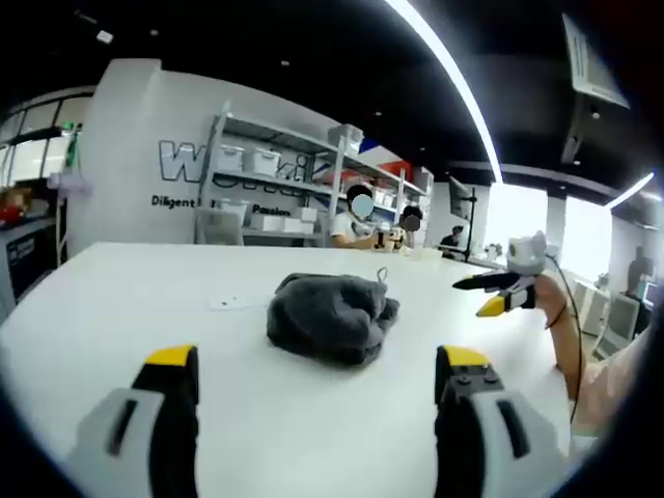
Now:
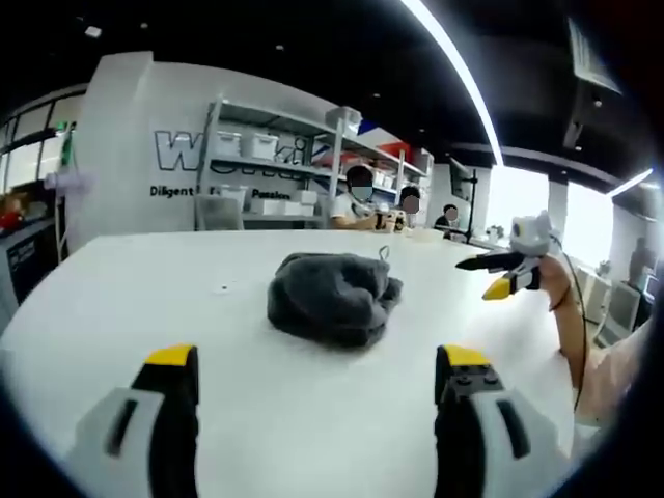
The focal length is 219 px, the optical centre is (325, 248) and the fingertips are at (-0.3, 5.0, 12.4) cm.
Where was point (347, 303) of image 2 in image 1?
[345, 324]
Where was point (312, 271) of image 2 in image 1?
[312, 292]
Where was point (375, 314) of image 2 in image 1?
[371, 334]
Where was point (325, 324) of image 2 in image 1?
[323, 343]
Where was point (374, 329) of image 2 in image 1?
[370, 349]
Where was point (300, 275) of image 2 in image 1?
[300, 296]
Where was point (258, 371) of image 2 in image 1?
[258, 387]
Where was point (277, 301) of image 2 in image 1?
[277, 320]
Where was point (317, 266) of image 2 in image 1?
[317, 287]
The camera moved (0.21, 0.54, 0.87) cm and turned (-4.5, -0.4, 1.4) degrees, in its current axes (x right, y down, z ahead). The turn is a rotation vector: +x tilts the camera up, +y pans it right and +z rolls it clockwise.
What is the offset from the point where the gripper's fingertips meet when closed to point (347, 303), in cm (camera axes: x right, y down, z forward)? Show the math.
Same point in image 1: (345, 324)
Lens distortion: small
With the camera's turn undone = (345, 324) rotated by (4.5, 0.4, -1.4) degrees = (348, 305)
Shift in y = 305 - 303 = 2 px, too small to triangulate
Estimated depth ~ 24.2 cm
Right of the camera = (x - centre x) * depth / focal length = (347 - 325) * 24.2 / 219 = 2.4 cm
Down from the camera = (y - centre y) * depth / focal length = (303 - 248) * 24.2 / 219 = 6.1 cm
From the fingertips = (right, down, depth) - fingertips = (2.4, 6.1, 24.2) - (-0.3, 5.0, 12.4) = (2.7, 1.1, 11.8) cm
Between the fingers? no
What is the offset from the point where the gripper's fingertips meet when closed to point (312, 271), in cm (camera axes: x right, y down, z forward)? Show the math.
Same point in image 1: (312, 292)
Lens distortion: small
With the camera's turn undone = (312, 292) rotated by (4.5, 0.4, -1.4) degrees = (315, 275)
Shift in y = 275 - 271 = 4 px, too small to triangulate
Estimated depth ~ 26.0 cm
Right of the camera = (x - centre x) * depth / focal length = (312 - 325) * 26.0 / 219 = -1.5 cm
Down from the camera = (y - centre y) * depth / focal length = (271 - 248) * 26.0 / 219 = 2.7 cm
From the fingertips = (right, down, depth) - fingertips = (-1.5, 2.7, 26.0) - (-0.3, 5.0, 12.4) = (-1.2, -2.3, 13.6) cm
Between the fingers? no
